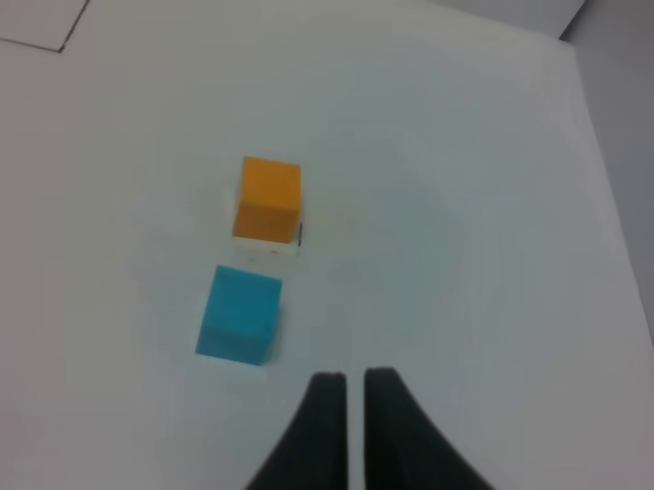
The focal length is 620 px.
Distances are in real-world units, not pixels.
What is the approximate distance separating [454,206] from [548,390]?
164 millimetres

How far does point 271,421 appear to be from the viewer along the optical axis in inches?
14.37

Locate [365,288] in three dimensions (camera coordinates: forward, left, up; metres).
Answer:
(0.442, -0.026, -0.030)

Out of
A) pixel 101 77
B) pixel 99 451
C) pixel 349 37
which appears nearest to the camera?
pixel 99 451

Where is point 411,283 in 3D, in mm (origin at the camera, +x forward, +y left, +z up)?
(457, -60, -27)

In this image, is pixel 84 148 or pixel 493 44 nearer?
pixel 84 148

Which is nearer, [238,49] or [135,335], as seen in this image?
[135,335]

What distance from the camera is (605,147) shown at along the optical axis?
2.028 ft

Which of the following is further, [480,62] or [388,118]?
[480,62]

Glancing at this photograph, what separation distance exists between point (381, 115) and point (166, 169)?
0.21m

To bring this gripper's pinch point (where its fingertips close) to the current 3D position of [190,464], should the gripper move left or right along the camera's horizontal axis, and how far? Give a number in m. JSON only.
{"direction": "left", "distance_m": 0.077}

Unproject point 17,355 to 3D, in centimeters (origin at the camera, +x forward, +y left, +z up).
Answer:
(34.6, 17.1, -6.0)

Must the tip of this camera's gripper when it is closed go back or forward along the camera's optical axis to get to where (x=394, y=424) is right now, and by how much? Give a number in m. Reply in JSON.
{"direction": "back", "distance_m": 0.026}

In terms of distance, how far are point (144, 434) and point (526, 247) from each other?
1.083 ft

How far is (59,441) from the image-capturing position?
1.070 ft

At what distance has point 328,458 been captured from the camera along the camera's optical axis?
0.09m

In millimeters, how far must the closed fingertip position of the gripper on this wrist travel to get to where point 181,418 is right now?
255

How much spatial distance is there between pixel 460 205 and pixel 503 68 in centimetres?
22.4

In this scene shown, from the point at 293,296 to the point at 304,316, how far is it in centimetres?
1.7

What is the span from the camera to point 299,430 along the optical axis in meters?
0.09

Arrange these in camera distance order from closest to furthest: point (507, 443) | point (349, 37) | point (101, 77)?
point (507, 443)
point (101, 77)
point (349, 37)

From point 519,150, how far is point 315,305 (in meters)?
0.28

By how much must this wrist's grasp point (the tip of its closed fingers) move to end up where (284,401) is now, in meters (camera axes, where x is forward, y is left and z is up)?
(0.254, 0.029, -0.064)

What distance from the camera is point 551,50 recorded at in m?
0.72

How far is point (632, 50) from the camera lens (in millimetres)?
612

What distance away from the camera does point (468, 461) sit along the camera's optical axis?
0.39 m

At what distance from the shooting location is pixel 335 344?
1.338 feet
